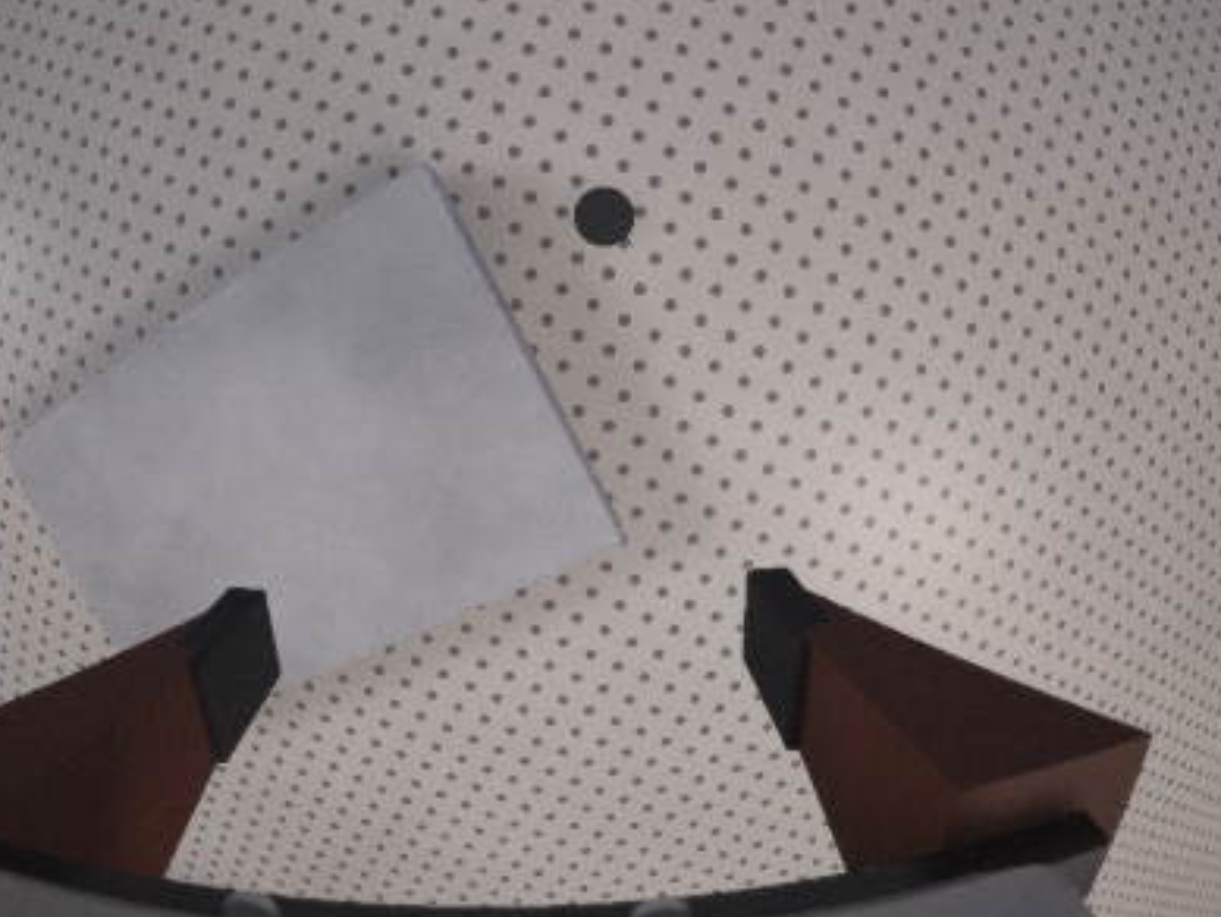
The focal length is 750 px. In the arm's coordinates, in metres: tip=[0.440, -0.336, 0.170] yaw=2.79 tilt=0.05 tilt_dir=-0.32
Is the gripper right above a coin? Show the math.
Coin: pixel (604, 218)
Where the gripper would land: (535, 481)
Gap right in the picture ≈ 0.024 m
Gap up in the picture ≈ 0.076 m
Picture right, in the arm's axes = (cos(yaw), sin(yaw)) = (cos(2.79), sin(2.79)) = (-0.939, 0.344)
Picture up, in the arm's axes = (-sin(yaw), cos(yaw)) = (-0.344, -0.939)
Move = gap right × picture right + gap up × picture up = 0.024 × (-0.939, 0.344) + 0.076 × (-0.344, -0.939) = (-0.049, -0.063) m
Target = tip + move = (0.440, -0.336) + (-0.049, -0.063) = (0.391, -0.399) m
Length of the move = √((-0.049)² + (-0.063)²) = 0.080 m
Lined up (within 0.02 m)? 0.080 ≥ 0.02, so no
